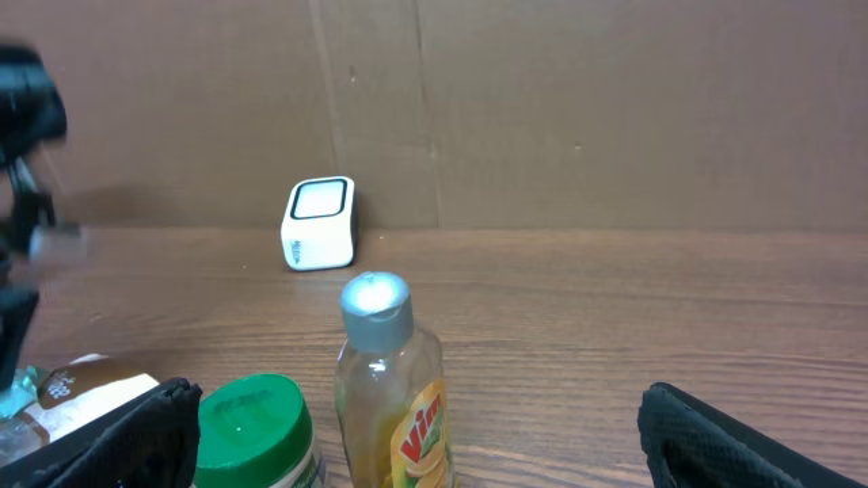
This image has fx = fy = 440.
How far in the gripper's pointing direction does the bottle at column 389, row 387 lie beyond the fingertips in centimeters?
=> 7.6 cm in the pointing direction.
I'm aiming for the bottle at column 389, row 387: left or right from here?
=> Left.
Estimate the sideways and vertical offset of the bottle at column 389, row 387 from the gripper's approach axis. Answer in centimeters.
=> You'd move 1.8 cm to the left and 6.6 cm down.
